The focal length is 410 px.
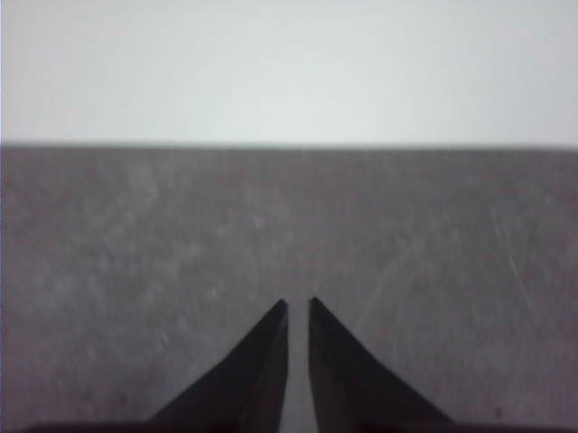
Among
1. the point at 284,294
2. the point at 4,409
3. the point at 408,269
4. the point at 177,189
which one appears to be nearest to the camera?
the point at 4,409

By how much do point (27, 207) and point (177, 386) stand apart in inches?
14.39

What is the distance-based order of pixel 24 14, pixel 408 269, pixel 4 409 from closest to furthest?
pixel 4 409
pixel 408 269
pixel 24 14

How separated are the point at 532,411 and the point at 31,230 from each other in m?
0.513

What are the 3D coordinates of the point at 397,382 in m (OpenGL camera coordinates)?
(0.019, -0.032, -0.078)

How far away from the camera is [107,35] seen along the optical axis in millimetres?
638

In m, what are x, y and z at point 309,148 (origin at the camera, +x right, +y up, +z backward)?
(0.023, 0.120, -0.725)

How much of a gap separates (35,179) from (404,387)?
0.654 meters

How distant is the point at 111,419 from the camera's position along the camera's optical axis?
264mm

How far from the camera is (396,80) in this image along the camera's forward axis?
666mm

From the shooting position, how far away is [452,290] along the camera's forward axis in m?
0.388

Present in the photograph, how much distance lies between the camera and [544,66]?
65.1 centimetres

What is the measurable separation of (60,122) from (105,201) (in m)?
0.276

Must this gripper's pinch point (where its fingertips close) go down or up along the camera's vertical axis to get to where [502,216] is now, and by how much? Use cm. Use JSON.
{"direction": "up", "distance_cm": 2.8}

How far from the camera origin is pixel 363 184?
594 millimetres

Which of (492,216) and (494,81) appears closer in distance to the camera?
(492,216)

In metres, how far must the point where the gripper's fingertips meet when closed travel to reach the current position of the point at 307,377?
0.195

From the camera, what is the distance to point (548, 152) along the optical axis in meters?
0.723

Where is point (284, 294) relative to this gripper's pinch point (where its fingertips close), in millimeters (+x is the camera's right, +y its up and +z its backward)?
(-12, -44, -254)

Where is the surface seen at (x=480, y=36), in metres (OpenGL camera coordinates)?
(0.285, 0.277, -0.632)

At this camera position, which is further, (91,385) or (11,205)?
(11,205)

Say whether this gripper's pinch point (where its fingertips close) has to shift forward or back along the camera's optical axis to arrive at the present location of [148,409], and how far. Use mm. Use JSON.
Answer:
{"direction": "forward", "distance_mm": 148}

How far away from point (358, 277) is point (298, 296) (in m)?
0.066

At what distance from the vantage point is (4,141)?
2.376 ft

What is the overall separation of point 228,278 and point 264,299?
0.048m

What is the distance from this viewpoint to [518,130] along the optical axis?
704 millimetres
